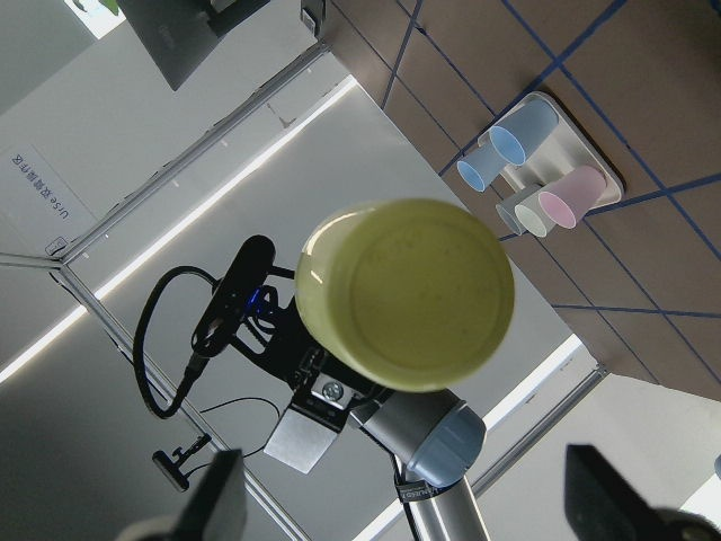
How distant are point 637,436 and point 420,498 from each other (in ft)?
8.43

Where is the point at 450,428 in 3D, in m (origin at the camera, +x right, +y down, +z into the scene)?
(0.071, 0.130, 0.430)

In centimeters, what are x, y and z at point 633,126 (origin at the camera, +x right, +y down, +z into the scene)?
(36.1, -19.2, 69.7)

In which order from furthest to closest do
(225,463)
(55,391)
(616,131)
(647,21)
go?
(55,391) > (616,131) > (647,21) > (225,463)

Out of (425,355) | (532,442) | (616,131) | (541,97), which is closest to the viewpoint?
(425,355)

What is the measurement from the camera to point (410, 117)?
1.31 metres

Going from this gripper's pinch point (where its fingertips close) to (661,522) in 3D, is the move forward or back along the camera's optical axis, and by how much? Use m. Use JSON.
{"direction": "back", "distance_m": 0.052}

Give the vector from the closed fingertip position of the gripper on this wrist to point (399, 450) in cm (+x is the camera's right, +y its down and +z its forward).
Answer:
(1.8, 9.1, 27.2)

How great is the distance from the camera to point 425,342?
0.700 feet

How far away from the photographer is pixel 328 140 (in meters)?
2.62

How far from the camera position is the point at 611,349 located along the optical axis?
133.5cm

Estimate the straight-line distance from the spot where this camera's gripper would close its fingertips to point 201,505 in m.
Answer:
0.07

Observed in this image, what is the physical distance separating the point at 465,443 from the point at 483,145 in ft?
2.33

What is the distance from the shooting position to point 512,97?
87.9 centimetres

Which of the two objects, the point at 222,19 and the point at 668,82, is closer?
the point at 668,82

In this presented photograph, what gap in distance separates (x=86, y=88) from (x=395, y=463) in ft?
9.00

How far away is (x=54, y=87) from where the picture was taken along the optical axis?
2.58 metres

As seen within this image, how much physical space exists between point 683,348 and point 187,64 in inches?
50.09

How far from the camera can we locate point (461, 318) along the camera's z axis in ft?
0.71

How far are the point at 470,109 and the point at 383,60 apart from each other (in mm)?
285

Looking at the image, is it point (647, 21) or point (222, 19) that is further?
point (222, 19)

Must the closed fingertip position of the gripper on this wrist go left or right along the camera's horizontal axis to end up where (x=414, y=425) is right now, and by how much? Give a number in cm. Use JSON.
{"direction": "right", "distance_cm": 3.0}

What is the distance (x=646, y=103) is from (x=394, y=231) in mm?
584

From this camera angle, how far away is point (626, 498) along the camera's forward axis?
0.375ft

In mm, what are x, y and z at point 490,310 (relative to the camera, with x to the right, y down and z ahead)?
(54, 17, 223)

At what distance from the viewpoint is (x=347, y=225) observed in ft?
0.73

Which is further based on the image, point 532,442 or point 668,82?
point 532,442
